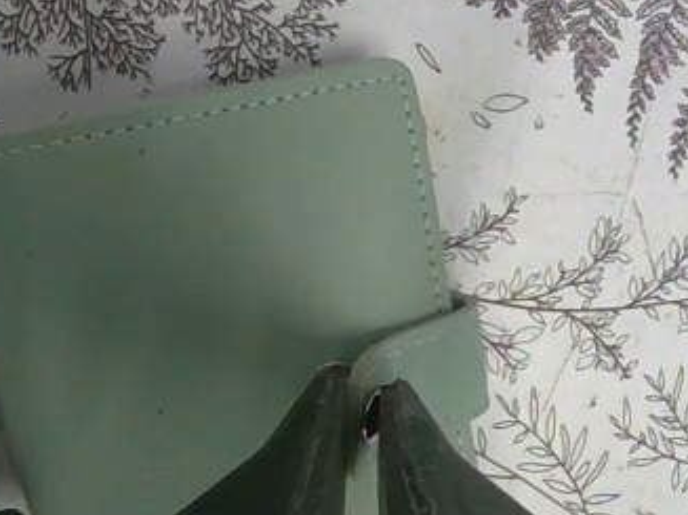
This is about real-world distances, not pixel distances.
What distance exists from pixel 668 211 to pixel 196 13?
0.10m

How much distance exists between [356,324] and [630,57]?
81 mm

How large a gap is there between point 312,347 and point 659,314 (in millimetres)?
84

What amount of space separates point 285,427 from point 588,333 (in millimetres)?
93

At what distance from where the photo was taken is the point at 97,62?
0.503ft

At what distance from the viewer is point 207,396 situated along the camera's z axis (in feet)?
0.49

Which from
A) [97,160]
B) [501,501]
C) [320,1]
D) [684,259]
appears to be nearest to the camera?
[501,501]

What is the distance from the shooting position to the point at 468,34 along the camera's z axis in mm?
173

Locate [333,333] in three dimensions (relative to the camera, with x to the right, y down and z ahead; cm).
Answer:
(-0.2, 1.3, 15.4)

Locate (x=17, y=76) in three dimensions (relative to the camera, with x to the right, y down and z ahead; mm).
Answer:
(-53, -29, 150)

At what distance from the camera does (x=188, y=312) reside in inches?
5.81

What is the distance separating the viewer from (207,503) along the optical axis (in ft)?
0.30

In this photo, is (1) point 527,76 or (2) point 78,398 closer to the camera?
(2) point 78,398

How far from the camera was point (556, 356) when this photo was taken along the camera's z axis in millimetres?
187

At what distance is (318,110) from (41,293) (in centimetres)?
5.3

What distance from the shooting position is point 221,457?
151mm

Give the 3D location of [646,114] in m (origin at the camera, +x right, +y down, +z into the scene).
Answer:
(0.062, -0.029, 0.187)

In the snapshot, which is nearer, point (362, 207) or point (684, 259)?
point (362, 207)

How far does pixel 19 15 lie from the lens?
14.9 centimetres

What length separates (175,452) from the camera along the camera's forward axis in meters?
0.15

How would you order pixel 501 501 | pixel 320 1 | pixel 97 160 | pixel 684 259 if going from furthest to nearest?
pixel 684 259, pixel 320 1, pixel 97 160, pixel 501 501

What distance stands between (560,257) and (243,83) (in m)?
0.07

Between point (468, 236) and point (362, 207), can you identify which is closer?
point (362, 207)
